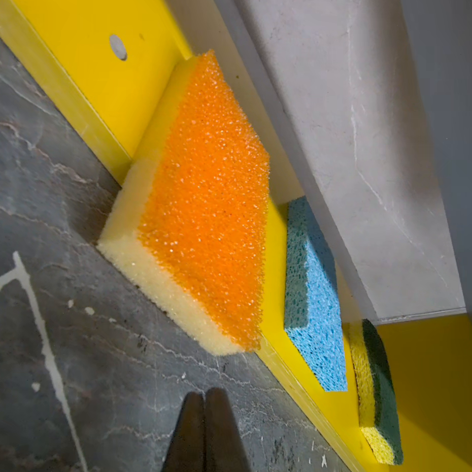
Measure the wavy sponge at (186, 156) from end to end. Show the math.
Real size ≈ 11.3 cm
Endpoints: (177, 323), (192, 58)
Size in pixels = √((192 − 177)² + (323 − 58)²) = 265 px
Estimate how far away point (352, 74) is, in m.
0.436
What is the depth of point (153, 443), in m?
0.117
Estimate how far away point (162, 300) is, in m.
0.115
